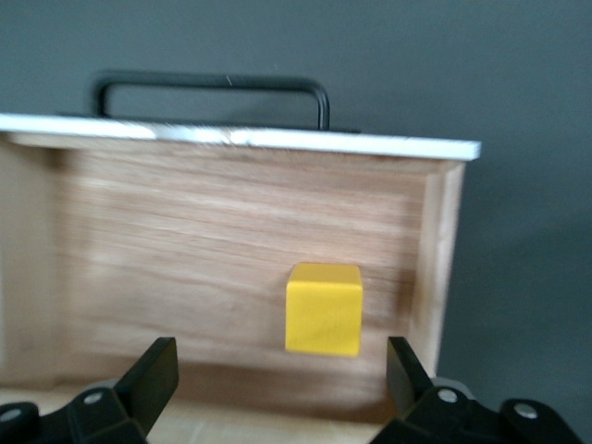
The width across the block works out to 47 mm.
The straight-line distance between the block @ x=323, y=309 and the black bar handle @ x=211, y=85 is 160 mm.
